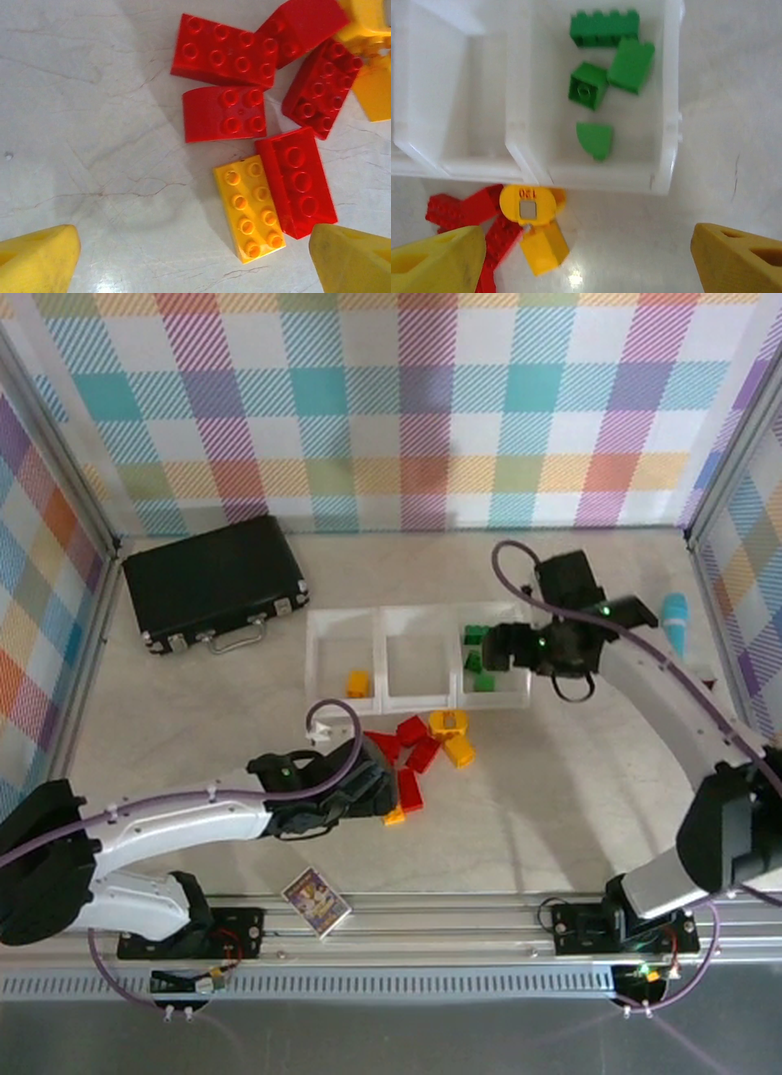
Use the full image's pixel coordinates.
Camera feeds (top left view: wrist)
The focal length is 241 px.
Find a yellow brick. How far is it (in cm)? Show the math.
Location: (249, 207)
Edges: (235, 162), (263, 255)
Size in pixels = √((263 - 235)² + (255 - 162)²) = 97 px
Real size ≈ 6.3 cm
Depth = focal length · real size / size in pixels = 241 · 6.3 / 97 = 15.7 cm
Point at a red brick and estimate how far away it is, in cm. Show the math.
Location: (297, 181)
Edges: (271, 191), (325, 176)
Size in pixels = √((325 - 271)² + (191 - 176)²) = 56 px
Real size ≈ 3.5 cm
Depth = focal length · real size / size in pixels = 241 · 3.5 / 56 = 15.1 cm
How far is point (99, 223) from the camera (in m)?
0.142
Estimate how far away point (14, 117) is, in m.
0.135
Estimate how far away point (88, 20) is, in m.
0.145
